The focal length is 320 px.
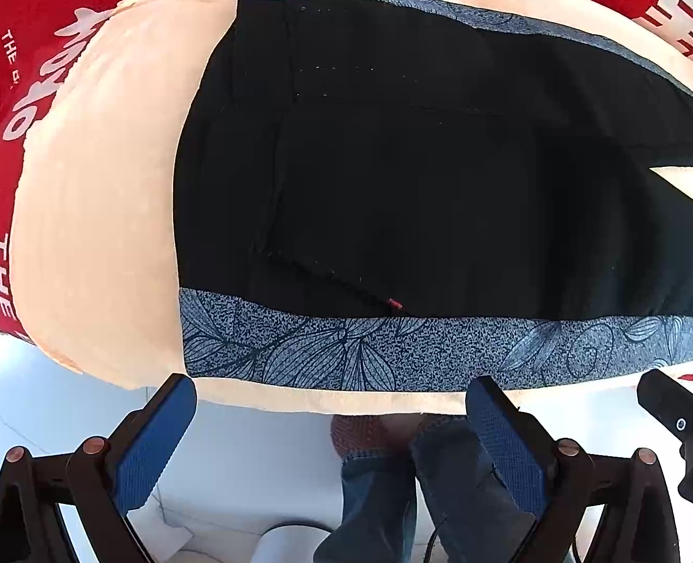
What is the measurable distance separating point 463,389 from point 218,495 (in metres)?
0.731

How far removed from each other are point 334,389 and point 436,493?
36.3 cm

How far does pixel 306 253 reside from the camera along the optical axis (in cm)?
17.8

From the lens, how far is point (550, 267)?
18.2 cm

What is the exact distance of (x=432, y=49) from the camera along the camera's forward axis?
0.204 m

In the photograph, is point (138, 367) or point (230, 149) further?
point (138, 367)

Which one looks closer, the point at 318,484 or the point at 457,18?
the point at 457,18

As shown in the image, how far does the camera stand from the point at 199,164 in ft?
0.585

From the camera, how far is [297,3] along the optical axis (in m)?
0.200

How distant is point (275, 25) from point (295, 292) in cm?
21.2

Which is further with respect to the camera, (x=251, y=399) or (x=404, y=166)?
(x=251, y=399)

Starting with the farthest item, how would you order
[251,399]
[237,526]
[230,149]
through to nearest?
[237,526] → [251,399] → [230,149]

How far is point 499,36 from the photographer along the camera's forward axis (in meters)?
0.225

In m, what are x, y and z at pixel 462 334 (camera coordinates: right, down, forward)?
(0.070, 0.032, 0.186)

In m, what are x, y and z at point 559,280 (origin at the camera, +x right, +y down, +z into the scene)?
(0.141, 0.000, 0.182)

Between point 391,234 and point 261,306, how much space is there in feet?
0.276

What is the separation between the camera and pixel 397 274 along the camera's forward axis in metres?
0.182

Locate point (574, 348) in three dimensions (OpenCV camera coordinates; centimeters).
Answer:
(16.5, 4.7, 18.8)

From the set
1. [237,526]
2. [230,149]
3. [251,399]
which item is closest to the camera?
[230,149]

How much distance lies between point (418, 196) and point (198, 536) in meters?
0.964

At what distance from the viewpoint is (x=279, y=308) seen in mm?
182

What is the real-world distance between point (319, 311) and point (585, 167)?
208 mm

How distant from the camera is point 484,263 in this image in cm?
18.4
